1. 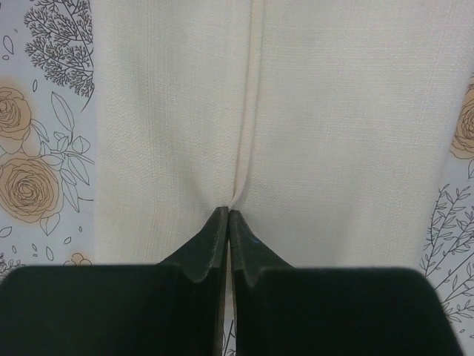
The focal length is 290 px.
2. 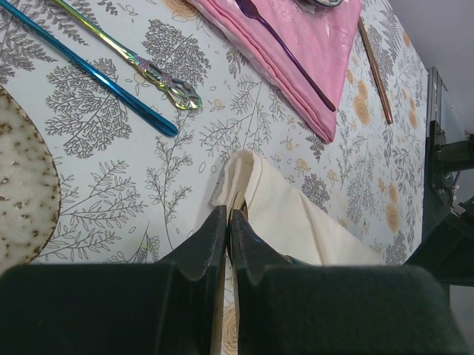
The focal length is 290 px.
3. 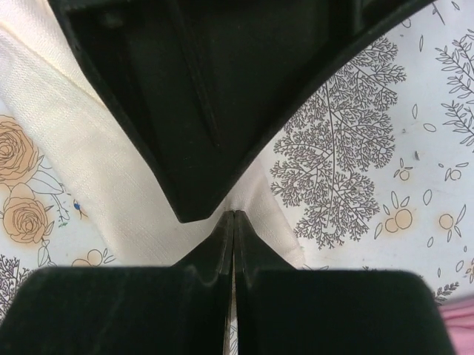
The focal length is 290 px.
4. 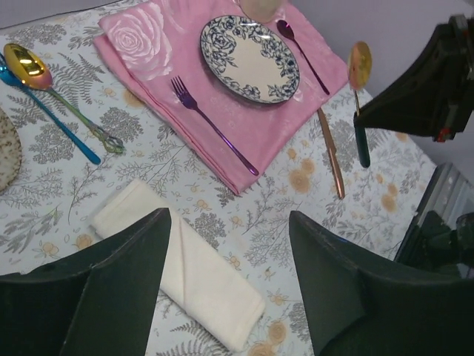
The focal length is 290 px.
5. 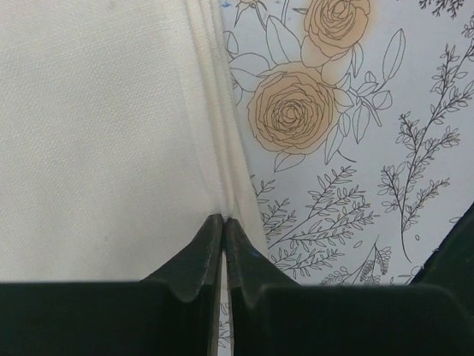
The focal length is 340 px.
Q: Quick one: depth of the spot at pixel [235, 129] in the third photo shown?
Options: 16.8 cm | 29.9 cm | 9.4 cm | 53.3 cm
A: 9.4 cm
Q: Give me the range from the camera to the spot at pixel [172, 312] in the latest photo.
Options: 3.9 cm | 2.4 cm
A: 3.9 cm
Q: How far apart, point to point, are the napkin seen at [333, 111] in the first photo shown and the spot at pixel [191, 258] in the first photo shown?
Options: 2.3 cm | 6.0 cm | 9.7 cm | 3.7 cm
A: 9.7 cm
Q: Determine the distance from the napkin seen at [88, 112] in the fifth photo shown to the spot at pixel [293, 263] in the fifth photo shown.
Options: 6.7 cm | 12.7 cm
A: 12.7 cm
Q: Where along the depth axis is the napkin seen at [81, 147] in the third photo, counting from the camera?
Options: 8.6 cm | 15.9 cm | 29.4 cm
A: 15.9 cm
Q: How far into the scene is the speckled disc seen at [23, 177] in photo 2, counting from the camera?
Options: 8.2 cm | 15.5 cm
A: 15.5 cm
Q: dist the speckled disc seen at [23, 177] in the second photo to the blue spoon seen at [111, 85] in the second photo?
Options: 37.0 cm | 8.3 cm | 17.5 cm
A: 8.3 cm
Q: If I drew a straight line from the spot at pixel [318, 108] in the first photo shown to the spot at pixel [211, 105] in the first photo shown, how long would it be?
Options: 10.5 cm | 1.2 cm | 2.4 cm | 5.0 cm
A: 5.0 cm
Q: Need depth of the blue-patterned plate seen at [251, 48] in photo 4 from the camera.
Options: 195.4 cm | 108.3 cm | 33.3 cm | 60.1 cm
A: 60.1 cm
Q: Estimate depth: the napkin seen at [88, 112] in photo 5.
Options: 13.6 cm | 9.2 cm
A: 13.6 cm
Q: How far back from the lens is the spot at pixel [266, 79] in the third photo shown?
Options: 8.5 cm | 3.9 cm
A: 8.5 cm
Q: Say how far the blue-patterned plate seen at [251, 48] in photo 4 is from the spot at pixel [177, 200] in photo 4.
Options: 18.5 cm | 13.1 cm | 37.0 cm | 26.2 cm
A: 37.0 cm
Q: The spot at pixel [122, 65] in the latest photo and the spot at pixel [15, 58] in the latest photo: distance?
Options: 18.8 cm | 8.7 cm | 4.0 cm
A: 4.0 cm
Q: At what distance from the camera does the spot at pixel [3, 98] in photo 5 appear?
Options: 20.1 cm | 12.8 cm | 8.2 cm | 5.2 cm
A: 12.8 cm
